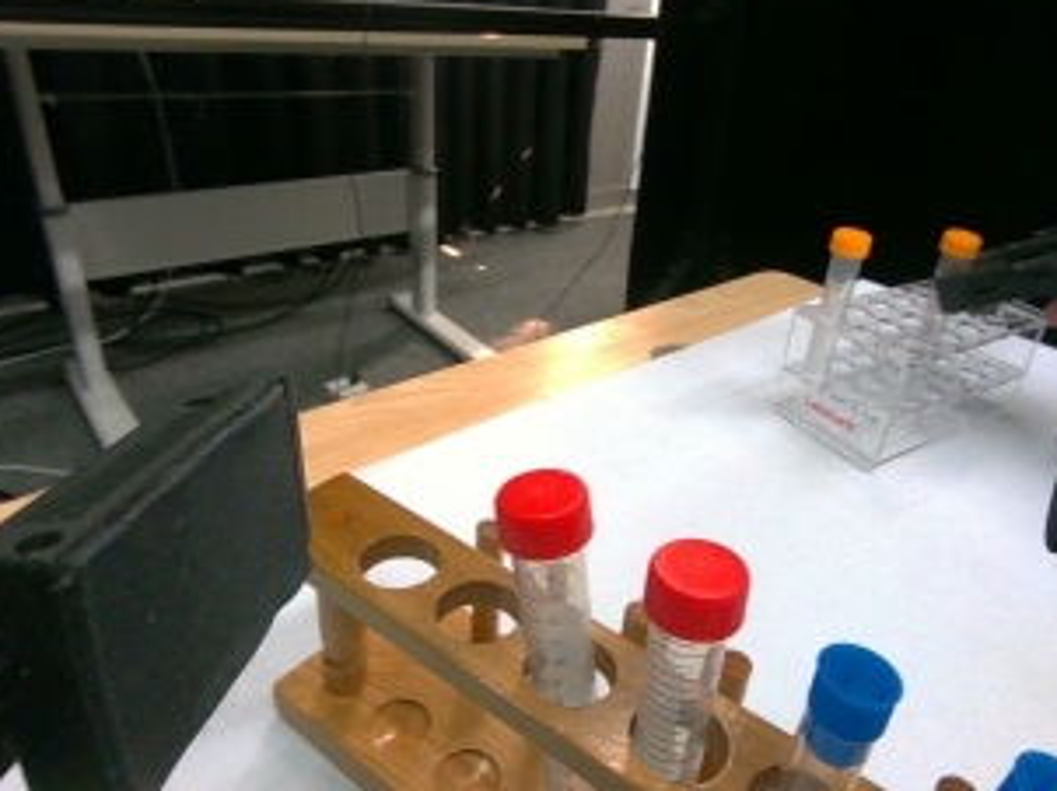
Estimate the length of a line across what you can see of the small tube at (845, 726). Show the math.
Real size ≈ 1.4 cm
Edges: (808, 714), (881, 738)
Apparent size = √((881 − 808)² + (738 − 714)²) = 77 px
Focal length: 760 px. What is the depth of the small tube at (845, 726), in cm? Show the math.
Depth = focal length × real size ÷ apparent size = 760 × 1.4 ÷ 77 = 13.8 cm
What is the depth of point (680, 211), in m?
1.68
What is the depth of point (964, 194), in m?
1.17
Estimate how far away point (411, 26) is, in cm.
109.0
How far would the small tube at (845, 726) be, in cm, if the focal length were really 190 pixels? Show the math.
Depth = focal length × real size ÷ apparent size = 190 × 1.4 ÷ 77 = 3.5 cm
